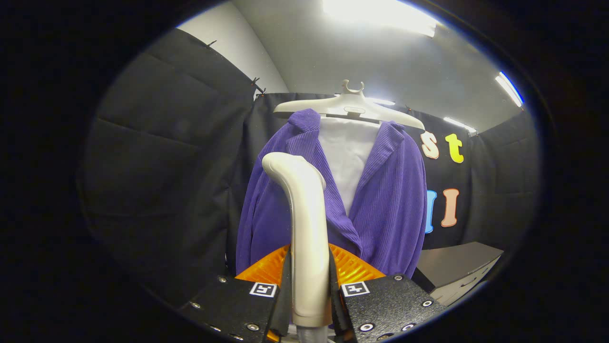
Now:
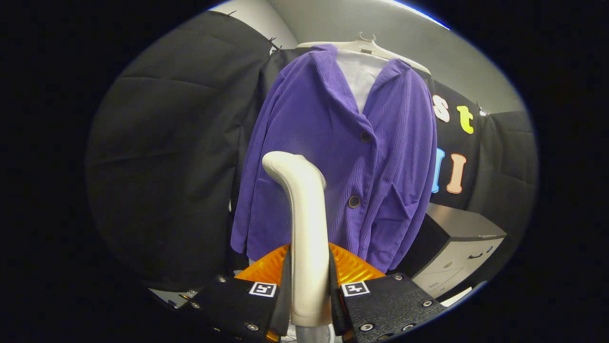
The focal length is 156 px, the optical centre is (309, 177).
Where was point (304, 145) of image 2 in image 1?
hidden
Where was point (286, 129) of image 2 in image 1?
[272, 234]
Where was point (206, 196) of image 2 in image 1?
[202, 255]
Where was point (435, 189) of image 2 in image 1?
[429, 230]
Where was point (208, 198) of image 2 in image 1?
[203, 257]
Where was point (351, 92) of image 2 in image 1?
[337, 188]
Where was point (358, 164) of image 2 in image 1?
hidden
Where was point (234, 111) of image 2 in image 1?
[221, 171]
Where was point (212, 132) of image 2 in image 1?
[201, 194]
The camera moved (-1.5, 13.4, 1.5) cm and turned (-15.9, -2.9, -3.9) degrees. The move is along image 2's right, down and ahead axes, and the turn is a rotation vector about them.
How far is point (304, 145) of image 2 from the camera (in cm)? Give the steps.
Match in image 1: hidden, so can't triangulate
Depth by eye ≈ 26.1 cm
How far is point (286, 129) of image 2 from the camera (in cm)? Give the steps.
Match in image 1: (272, 234)
Lens distortion: too large to triangulate
Depth by eye ≈ 26.1 cm
